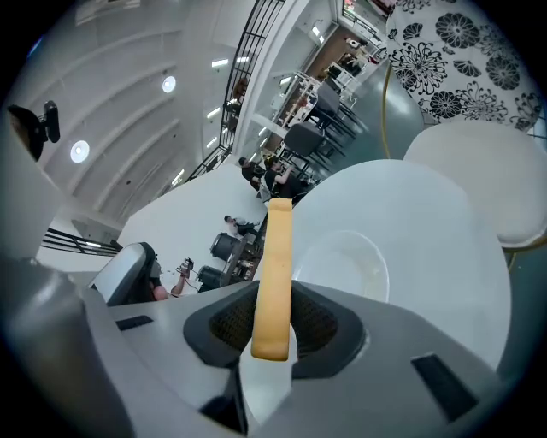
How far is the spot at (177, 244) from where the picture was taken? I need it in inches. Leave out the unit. 107.5
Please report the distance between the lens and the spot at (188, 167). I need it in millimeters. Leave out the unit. 6923
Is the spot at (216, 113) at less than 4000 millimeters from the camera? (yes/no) No
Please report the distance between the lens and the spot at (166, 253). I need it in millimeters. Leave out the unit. 2557
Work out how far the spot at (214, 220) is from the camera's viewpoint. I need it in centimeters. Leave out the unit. 327.0
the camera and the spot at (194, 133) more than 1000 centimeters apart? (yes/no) No
